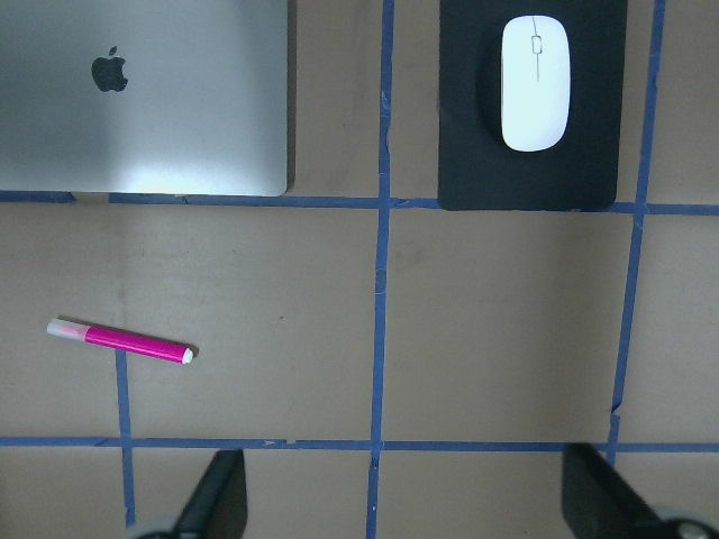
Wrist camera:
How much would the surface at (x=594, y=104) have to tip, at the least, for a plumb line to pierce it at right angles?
0 degrees.

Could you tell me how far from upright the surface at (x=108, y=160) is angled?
89 degrees.

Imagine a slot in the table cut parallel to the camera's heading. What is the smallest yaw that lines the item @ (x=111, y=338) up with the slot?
72 degrees.

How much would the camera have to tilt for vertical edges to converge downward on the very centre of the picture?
10 degrees.

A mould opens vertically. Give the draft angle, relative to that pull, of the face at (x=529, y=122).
83 degrees.

